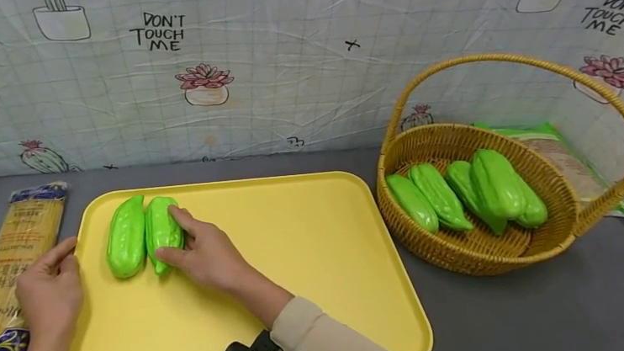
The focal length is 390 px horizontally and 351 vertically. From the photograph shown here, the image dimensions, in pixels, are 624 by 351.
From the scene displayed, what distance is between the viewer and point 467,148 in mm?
684

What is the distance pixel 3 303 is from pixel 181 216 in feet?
0.765

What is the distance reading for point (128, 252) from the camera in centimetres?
48.4

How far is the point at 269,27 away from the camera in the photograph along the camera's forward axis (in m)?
0.506

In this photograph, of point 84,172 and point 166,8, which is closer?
point 166,8

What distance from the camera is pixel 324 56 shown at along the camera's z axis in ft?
1.867

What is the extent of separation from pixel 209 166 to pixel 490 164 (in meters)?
0.440

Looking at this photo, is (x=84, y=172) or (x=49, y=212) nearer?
(x=49, y=212)

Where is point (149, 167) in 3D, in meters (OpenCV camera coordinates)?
(-0.282, -0.015, 0.661)

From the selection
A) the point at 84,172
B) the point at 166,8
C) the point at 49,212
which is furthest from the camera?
the point at 84,172

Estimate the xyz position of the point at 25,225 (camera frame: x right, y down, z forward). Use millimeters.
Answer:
(-396, 78, 509)

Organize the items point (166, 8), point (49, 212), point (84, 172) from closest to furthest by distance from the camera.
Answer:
point (166, 8) → point (49, 212) → point (84, 172)

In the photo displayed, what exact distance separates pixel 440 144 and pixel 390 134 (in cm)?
15.0

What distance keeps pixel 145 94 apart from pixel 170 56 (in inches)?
3.19

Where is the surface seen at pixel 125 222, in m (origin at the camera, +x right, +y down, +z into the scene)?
(-0.248, 0.070, 0.509)

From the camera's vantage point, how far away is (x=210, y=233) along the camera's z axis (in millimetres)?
472

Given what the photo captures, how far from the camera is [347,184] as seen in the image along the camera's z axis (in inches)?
24.35

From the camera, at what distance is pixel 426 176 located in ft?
2.030

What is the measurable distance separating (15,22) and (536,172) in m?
0.738

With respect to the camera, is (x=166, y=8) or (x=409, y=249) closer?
(x=166, y=8)

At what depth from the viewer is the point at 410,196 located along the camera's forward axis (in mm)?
586

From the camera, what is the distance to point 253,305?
0.433 m

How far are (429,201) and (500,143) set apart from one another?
0.565ft
